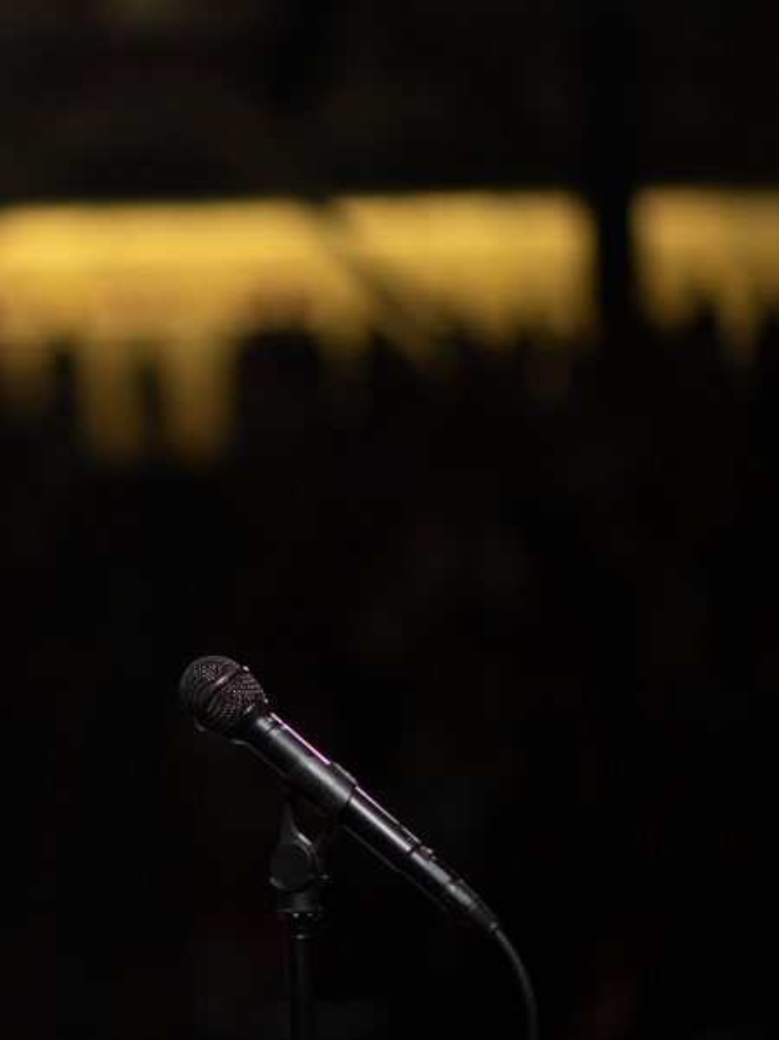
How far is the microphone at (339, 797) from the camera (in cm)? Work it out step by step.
Edge pixels: (200, 657), (485, 936)
Real size across the view: about 21.9 cm
Size in the image = sqrt((485 - 200)^2 + (936 - 657)^2) = 399 px
Focal length: about 7340 px
Depth = focal length * real size / size in the image = 7340 * 21.9 / 399 = 402.9 cm
